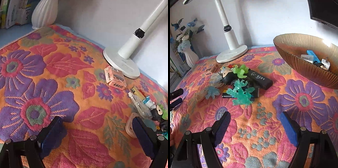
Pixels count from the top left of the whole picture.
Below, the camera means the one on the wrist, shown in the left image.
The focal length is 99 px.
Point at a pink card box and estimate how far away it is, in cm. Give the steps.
Position in the image: (115, 78)
Endpoints: (104, 73), (126, 83)
Apparent size = sqrt((126 - 104)^2 + (83 - 73)^2) = 24 px
Real size ≈ 5.7 cm
Distance from the camera = focal length * real size / apparent size = 99 * 5.7 / 24 = 23.5 cm
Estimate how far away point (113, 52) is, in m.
0.339
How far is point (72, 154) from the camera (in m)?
0.096
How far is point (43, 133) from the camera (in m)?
0.071
